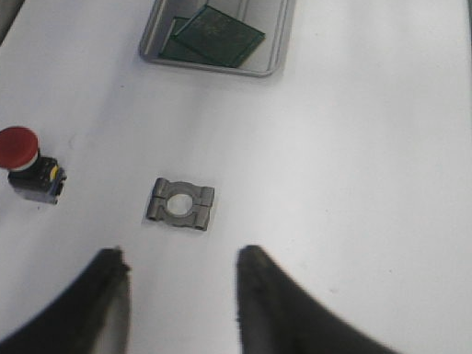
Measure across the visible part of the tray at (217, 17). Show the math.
Real size: about 15.0 cm
Endpoints: (153, 9), (289, 26)
Apparent size = sqrt((289 - 153)^2 + (26 - 9)^2) = 137 px
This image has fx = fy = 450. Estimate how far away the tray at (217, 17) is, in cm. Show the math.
Distance from the camera = focal length * real size / apparent size = 450 * 15.0 / 137 = 49.3 cm
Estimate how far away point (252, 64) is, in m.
0.462
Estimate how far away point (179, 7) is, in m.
0.509
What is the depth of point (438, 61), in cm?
44.6
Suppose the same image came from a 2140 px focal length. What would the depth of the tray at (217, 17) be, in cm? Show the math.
Distance from the camera = focal length * real size / apparent size = 2140 * 15.0 / 137 = 234.3 cm
